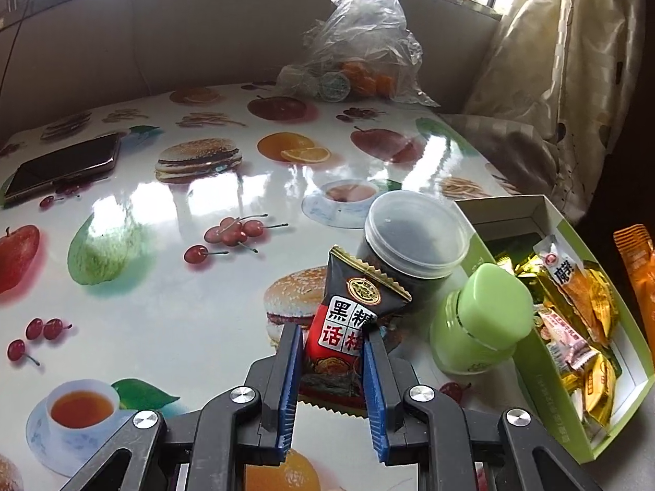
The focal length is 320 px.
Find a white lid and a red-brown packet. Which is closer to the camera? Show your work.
White lid: pixel (421, 234), depth ≈ 19.4 cm
Red-brown packet: pixel (360, 296), depth ≈ 12.0 cm
Comparison: 12.0 < 19.4
Closer to the camera: red-brown packet
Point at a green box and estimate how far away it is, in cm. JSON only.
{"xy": [511, 215], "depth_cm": 30.1}
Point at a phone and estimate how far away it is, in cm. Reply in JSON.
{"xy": [87, 159], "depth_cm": 27.6}
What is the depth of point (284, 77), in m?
0.417
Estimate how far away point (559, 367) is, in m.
0.178
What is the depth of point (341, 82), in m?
0.431
